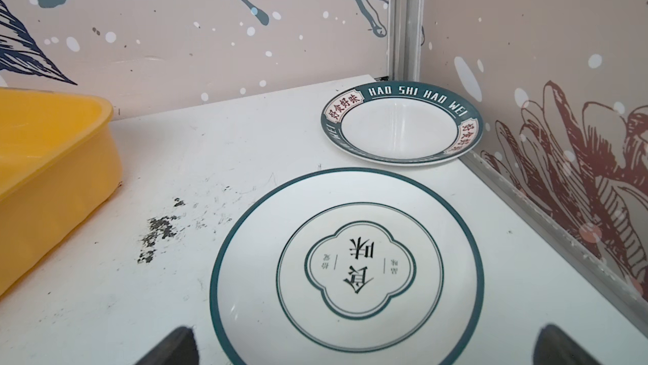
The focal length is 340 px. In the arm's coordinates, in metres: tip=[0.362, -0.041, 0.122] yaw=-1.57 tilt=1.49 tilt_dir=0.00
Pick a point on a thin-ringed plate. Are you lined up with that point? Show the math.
Thin-ringed plate: at (345, 284)
Where the gripper would land if lowered straight down: below the image
Offset right in the image ≈ -0.014 m
Offset up in the image ≈ 0.103 m
Image right, in the arm's axes = (cos(yaw), sin(yaw)) = (cos(-1.57), sin(-1.57)) = (0.001, -1.000)
Image up, in the arm's axes = (-sin(yaw), cos(yaw)) = (1.000, 0.001)
Move = offset right * image right + offset up * image up = -0.014 * (0.001, -1.000) + 0.103 * (1.000, 0.001) = (0.103, 0.014) m
New position = tip + move = (0.362, -0.041) + (0.103, 0.014) = (0.465, -0.027) m
Length of the move = sqrt(0.103^2 + 0.014^2) = 0.104 m
Lined up (within 0.02 m)? 0.104 >= 0.02, so no
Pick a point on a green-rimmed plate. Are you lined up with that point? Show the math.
Green-rimmed plate: at (400, 124)
Where the gripper would land if lowered straight down: below the image
Offset right in the image ≈ 0.044 m
Offset up in the image ≈ 0.307 m
Image right, in the arm's axes = (cos(yaw), sin(yaw)) = (cos(-1.57), sin(-1.57)) = (0.001, -1.000)
Image up, in the arm's axes = (-sin(yaw), cos(yaw)) = (1.000, 0.001)
Move = offset right * image right + offset up * image up = 0.044 * (0.001, -1.000) + 0.307 * (1.000, 0.001) = (0.307, -0.044) m
New position = tip + move = (0.362, -0.041) + (0.307, -0.044) = (0.669, -0.085) m
Length of the move = sqrt(0.307^2 + (-0.044)^2) = 0.310 m
Lined up (within 0.02 m)? 0.310 >= 0.02, so no
